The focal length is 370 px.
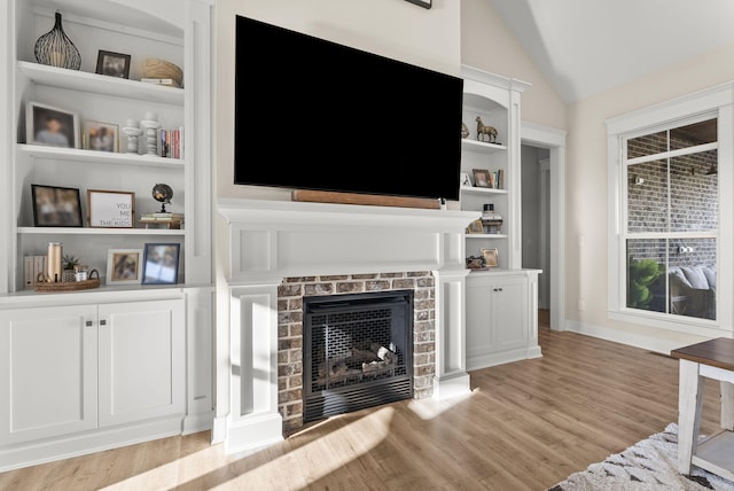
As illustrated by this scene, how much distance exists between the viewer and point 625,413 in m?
2.38

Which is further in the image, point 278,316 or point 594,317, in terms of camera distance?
point 594,317

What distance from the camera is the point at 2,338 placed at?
1.80 m

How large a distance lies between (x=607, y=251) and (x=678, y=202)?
2.63 feet

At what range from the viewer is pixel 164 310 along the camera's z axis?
6.94 feet

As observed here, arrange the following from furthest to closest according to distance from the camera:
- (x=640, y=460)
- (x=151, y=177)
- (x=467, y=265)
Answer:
1. (x=467, y=265)
2. (x=151, y=177)
3. (x=640, y=460)

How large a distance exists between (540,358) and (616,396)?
2.96 feet

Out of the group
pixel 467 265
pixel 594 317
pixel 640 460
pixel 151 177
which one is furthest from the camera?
pixel 594 317

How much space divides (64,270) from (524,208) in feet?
19.5

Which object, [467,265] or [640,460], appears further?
[467,265]

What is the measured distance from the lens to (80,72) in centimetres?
209

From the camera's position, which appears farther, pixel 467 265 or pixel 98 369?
pixel 467 265

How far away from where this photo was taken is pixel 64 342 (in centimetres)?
191

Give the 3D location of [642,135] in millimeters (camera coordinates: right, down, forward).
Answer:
(2902, -1153, 3914)

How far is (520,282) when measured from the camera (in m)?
3.50

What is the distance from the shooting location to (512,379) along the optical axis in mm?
3010

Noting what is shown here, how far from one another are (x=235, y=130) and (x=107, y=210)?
100 cm

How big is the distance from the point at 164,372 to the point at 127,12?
6.97ft

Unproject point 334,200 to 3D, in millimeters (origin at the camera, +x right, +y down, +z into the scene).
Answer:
(-199, -275, 2262)

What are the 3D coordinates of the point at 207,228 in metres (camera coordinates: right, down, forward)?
(-0.99, -0.10, 2.30)

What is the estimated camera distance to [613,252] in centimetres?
411

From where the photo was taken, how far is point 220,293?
2119mm

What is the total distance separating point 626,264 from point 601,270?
252mm
